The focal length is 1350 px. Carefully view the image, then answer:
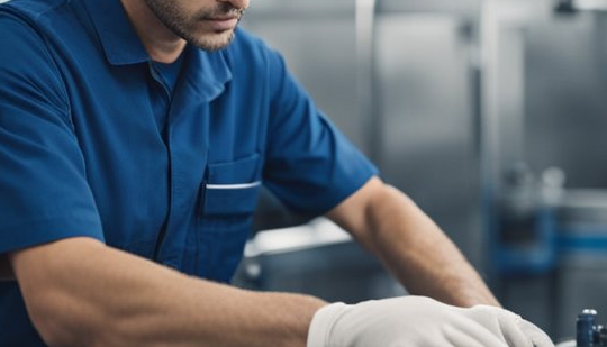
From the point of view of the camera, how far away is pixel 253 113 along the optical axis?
2.14 m

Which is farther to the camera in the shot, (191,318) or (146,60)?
(146,60)

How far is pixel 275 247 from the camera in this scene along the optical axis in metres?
4.29

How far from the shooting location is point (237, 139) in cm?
211

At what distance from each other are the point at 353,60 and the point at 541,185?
3.21 feet

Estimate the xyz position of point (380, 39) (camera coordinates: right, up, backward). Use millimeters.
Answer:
(337, 587, -5906)

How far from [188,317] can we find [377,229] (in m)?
0.77

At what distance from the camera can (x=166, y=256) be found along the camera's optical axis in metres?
1.98

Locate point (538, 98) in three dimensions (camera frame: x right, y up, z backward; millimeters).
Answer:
(1029, 330, -5835)

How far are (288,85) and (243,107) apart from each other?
122mm

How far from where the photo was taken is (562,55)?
602 centimetres

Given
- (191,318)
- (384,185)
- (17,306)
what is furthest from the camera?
(384,185)

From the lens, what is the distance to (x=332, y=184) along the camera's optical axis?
7.38 ft

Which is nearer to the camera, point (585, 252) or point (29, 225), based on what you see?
point (29, 225)

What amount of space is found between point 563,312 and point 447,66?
45.2 inches

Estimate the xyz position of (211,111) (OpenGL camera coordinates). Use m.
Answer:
(-0.14, 0.09, -2.06)

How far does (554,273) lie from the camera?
5.49 m

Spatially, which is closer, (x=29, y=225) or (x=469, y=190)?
(x=29, y=225)

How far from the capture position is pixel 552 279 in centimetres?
550

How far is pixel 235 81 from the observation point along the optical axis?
83.5 inches

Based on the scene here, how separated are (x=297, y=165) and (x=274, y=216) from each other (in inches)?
103

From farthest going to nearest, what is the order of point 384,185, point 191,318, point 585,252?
point 585,252, point 384,185, point 191,318

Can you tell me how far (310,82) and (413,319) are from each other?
15.4 feet
